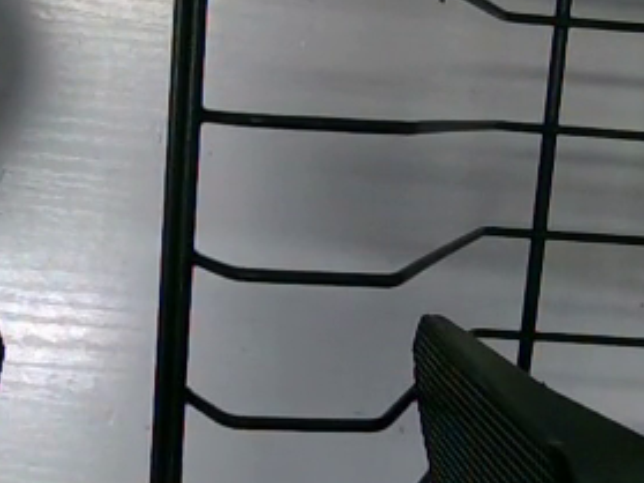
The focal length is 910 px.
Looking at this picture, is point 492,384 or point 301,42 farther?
point 301,42

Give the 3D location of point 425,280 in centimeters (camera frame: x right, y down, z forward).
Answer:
(3.1, 1.2, 28.0)

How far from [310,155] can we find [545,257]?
0.079 m

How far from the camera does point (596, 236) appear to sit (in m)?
0.282

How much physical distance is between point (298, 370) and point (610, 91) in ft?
0.412

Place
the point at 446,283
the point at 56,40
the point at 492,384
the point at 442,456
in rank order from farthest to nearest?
the point at 446,283
the point at 56,40
the point at 442,456
the point at 492,384

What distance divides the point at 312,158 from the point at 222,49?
0.136ft

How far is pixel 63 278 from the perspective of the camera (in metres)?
0.267

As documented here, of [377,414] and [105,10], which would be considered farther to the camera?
[377,414]

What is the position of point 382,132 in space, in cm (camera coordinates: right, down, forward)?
(1.7, -3.2, 27.1)

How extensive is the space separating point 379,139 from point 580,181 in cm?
6.2

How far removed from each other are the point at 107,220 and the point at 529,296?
131mm

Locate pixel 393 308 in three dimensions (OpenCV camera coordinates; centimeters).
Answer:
(2.1, 2.0, 28.0)

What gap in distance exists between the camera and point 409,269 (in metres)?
0.279

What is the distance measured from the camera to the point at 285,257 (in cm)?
27.4

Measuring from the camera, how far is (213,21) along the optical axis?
0.259 m

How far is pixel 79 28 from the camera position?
10.03 inches

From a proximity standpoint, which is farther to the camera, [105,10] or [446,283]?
[446,283]

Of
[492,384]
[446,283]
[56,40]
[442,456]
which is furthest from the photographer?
[446,283]

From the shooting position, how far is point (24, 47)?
0.254 meters

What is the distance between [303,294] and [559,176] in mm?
85

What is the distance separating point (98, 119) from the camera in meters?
0.260

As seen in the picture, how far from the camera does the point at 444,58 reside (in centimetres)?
26.9
